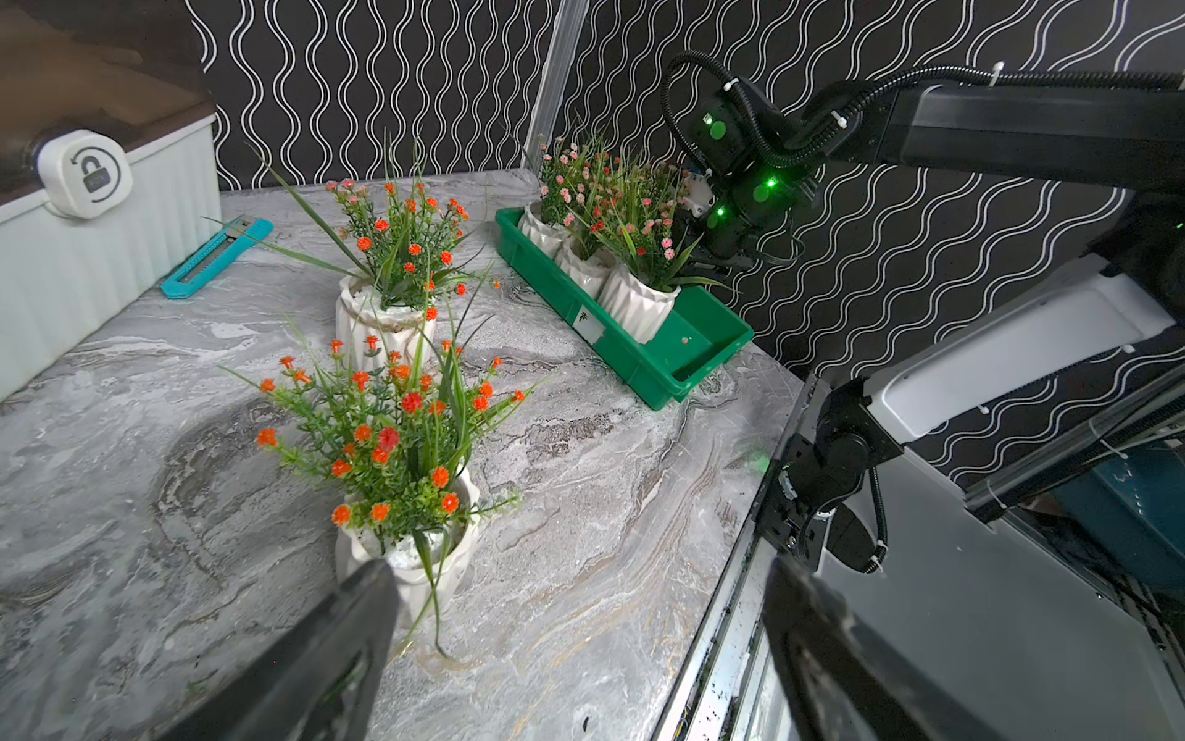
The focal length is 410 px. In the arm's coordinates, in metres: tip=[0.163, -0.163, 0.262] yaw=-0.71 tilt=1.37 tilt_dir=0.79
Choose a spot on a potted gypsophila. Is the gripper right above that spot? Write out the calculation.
Potted gypsophila: pixel (384, 464)
Going straight down, the gripper lands: below the image
Gap right in the image ≈ -0.067 m
Gap up in the image ≈ 0.085 m
Image right, in the arm's axes = (cos(yaw), sin(yaw)) = (cos(-0.71), sin(-0.71)) = (0.758, -0.652)
Image up, in the arm's axes = (-sin(yaw), cos(yaw)) = (0.652, 0.758)
Move = gap right × image right + gap up × image up = -0.067 × (0.758, -0.652) + 0.085 × (0.652, 0.758) = (0.005, 0.108) m
Goal = tip + move = (0.163, -0.163) + (0.005, 0.108) = (0.168, -0.055) m
Distance to move = √(0.005² + 0.108²) = 0.108 m
Lined up (within 0.02 m)? 0.108 ≥ 0.02, so no
